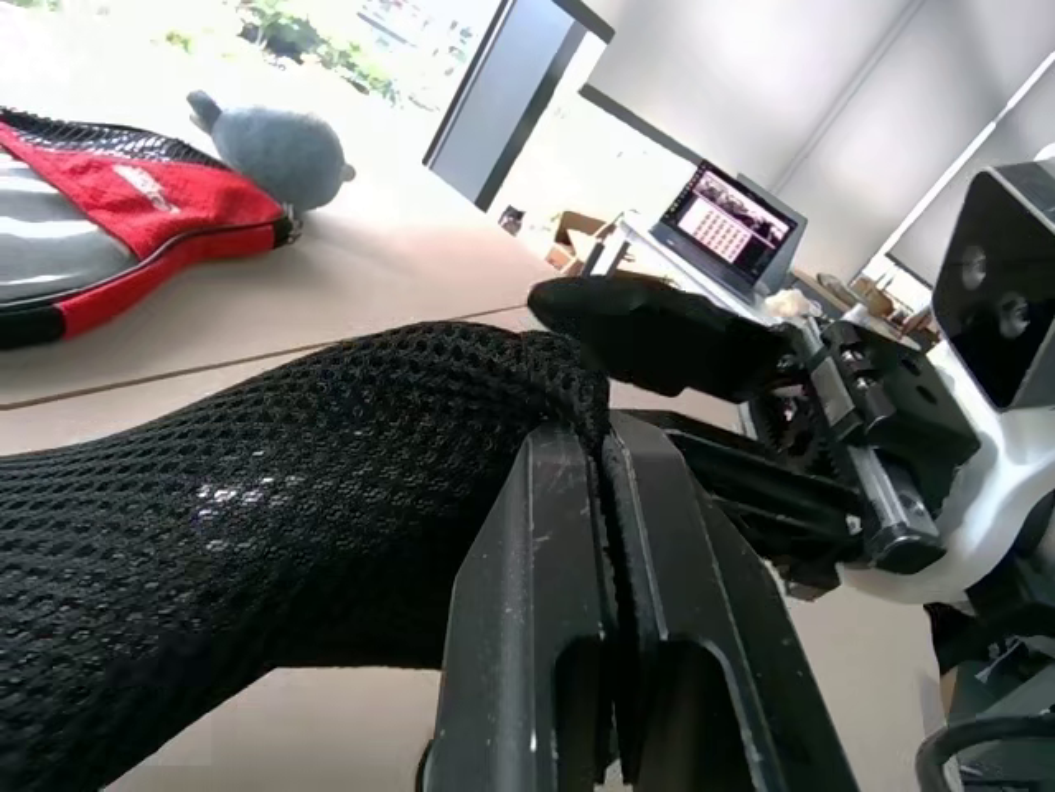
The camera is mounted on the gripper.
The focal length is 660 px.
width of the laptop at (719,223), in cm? 19.2
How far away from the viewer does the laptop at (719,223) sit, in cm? 107.6
